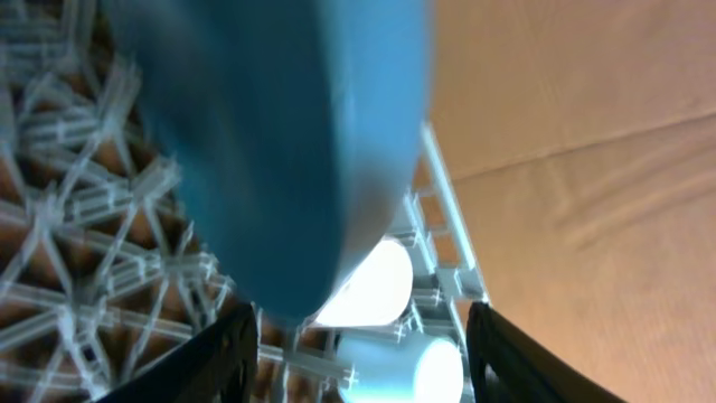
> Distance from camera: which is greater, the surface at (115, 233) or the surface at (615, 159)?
the surface at (615, 159)
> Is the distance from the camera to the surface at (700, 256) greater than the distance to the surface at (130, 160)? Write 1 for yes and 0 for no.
1
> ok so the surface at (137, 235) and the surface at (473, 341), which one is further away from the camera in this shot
the surface at (137, 235)
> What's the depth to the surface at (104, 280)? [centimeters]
22.6 cm
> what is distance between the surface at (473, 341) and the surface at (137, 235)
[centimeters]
23.3 cm
